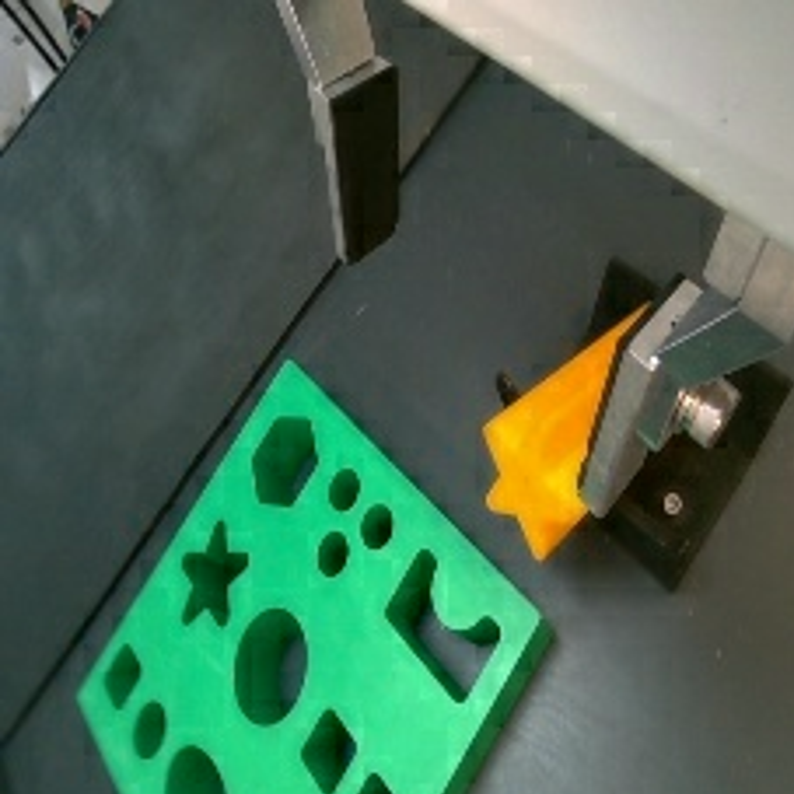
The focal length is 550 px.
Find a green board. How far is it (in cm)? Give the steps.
Position in the image: (306, 687)
Edge pixels: (152, 580), (470, 777)
Span in the image = √((470 - 152)² + (777 - 580)²) = 374 px
True span ≈ 24.1 cm
Distance from the camera = focal length × true span / span in the image = 550 × 24.1 / 374 = 35.4 cm
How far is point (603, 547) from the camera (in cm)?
34.0
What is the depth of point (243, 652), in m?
0.350
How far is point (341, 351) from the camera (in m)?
0.450
